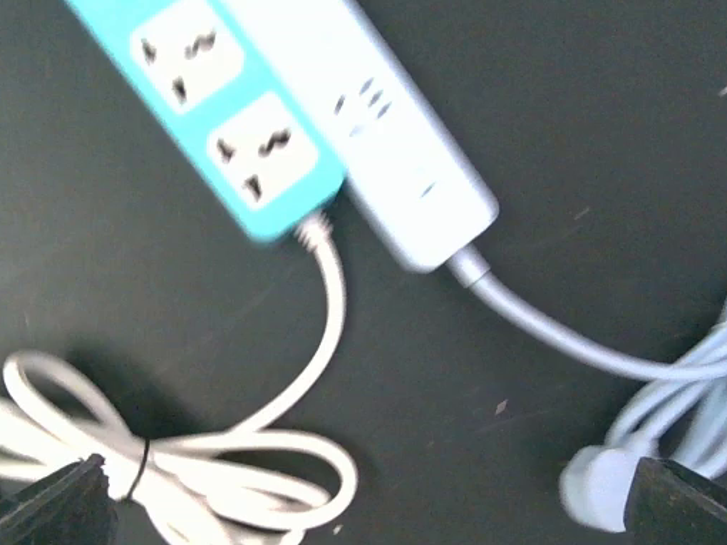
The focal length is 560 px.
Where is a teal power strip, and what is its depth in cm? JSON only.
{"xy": [153, 12], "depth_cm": 22.1}
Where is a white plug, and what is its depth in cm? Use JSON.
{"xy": [596, 480], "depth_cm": 25.0}
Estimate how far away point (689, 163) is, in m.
0.286
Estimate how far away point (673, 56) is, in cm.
28.4
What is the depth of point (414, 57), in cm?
26.5
